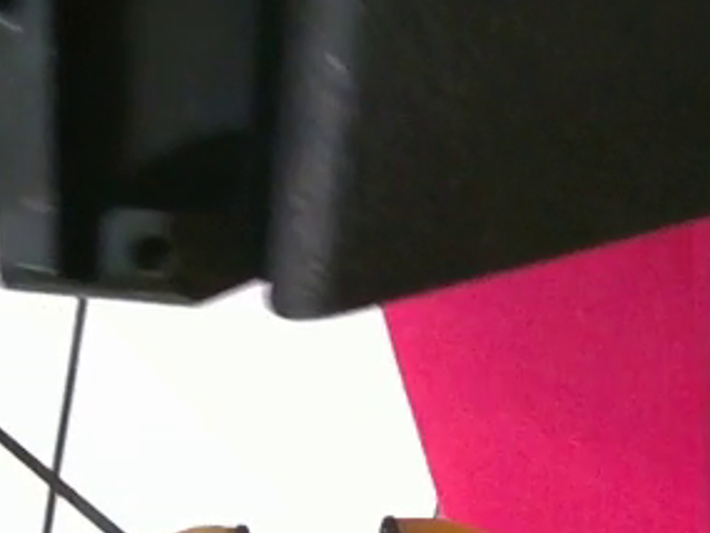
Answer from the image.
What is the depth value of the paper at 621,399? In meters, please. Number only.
0.135
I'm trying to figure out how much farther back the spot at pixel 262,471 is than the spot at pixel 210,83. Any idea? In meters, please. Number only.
0.116
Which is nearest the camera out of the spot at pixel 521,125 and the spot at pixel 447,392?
spot at pixel 521,125
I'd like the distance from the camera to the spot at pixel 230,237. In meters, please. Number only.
0.069
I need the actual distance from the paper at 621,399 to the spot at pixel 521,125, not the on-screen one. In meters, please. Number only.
0.084
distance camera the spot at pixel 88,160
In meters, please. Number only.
0.067
